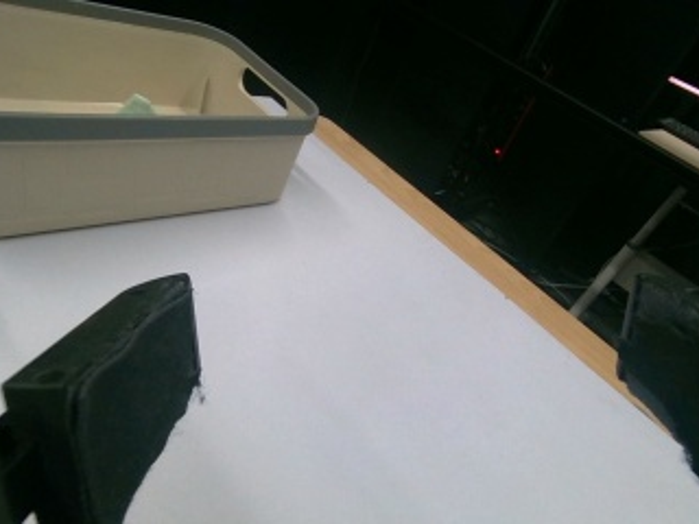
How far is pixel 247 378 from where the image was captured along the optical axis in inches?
10.99

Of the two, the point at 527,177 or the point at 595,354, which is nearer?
the point at 595,354

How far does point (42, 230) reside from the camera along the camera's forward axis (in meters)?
0.307

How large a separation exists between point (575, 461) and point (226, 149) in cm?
33.2

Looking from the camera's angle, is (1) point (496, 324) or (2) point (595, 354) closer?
(1) point (496, 324)

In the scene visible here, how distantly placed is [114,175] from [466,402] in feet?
0.915

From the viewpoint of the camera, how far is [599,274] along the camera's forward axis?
160.6 centimetres

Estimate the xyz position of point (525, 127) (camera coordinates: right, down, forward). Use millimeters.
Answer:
(726, -553, 1924)

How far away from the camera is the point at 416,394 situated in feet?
1.035

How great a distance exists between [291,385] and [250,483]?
65 millimetres

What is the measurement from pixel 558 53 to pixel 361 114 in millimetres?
748

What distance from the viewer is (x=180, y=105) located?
51.0 cm

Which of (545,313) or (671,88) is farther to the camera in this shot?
(671,88)

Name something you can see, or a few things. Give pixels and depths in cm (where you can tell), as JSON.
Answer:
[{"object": "green cloth", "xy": [140, 105]}, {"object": "bin", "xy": [105, 164], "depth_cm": 30.0}]

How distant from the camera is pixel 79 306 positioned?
0.911 ft

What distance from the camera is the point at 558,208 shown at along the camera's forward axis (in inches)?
67.65

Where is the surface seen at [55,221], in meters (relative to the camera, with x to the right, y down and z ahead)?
(-0.187, -0.026, 0.308)

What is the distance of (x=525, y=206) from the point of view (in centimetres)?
187.2
